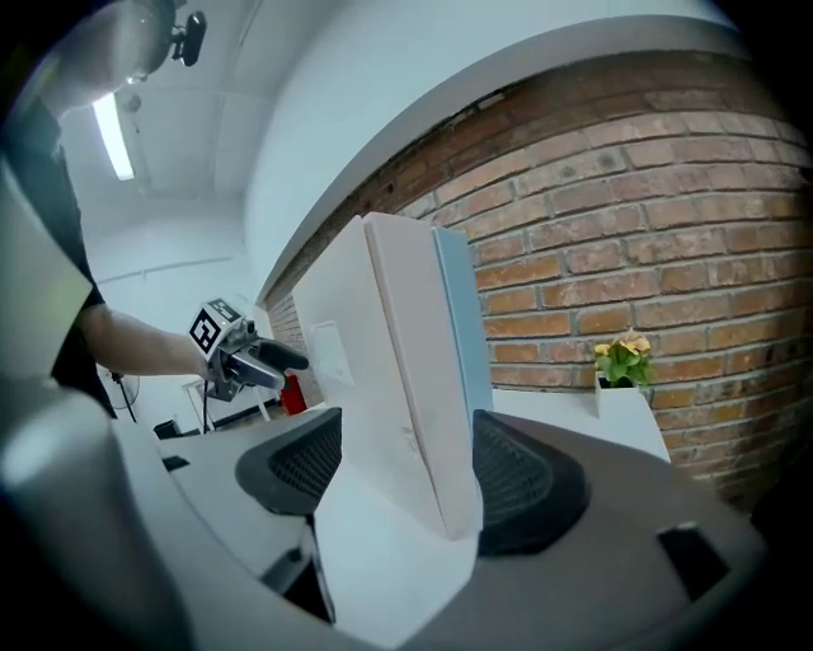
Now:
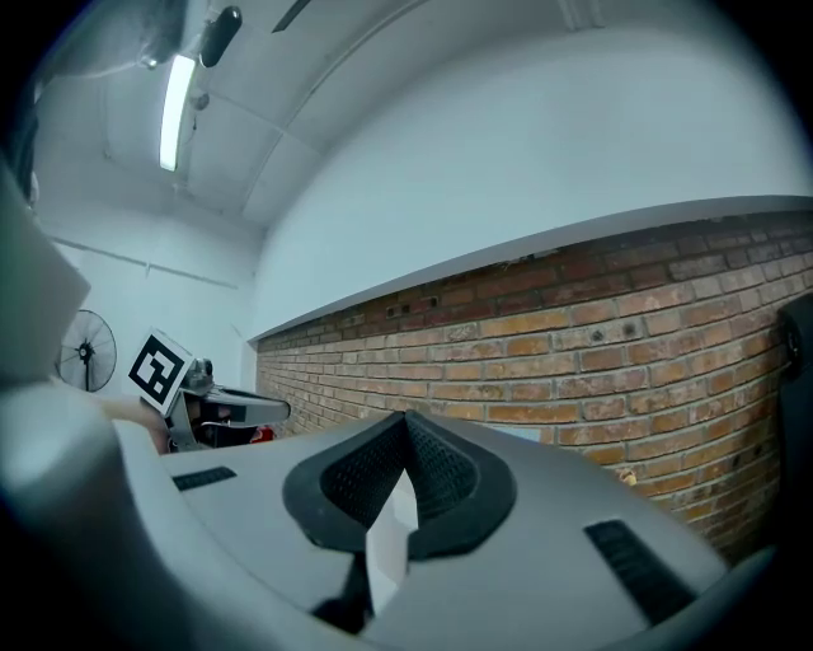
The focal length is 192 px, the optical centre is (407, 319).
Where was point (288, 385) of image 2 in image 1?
[297, 327]
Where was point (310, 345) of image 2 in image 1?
[300, 279]
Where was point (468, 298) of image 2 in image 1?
[420, 170]
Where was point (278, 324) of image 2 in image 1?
[270, 271]
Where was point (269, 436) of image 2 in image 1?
[295, 381]
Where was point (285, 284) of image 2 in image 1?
[266, 231]
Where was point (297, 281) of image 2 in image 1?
[274, 222]
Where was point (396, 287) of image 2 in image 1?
[350, 184]
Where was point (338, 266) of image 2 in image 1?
[299, 188]
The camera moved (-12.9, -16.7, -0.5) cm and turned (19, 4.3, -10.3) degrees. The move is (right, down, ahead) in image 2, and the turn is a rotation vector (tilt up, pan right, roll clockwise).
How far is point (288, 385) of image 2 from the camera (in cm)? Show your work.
In image 1: (297, 327)
Lens distortion: too large to triangulate
Depth by eye ≈ 128.5 cm
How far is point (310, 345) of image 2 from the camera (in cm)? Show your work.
In image 1: (300, 279)
Lens distortion: too large to triangulate
Depth by eye ≈ 114.0 cm
